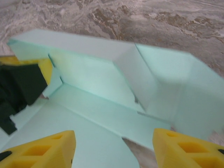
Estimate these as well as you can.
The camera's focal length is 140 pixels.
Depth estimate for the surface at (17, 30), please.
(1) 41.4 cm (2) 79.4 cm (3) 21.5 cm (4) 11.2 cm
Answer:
1
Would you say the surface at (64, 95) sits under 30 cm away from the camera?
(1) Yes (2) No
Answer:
1
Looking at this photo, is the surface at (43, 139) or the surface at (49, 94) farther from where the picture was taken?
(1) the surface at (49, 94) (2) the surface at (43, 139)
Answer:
1
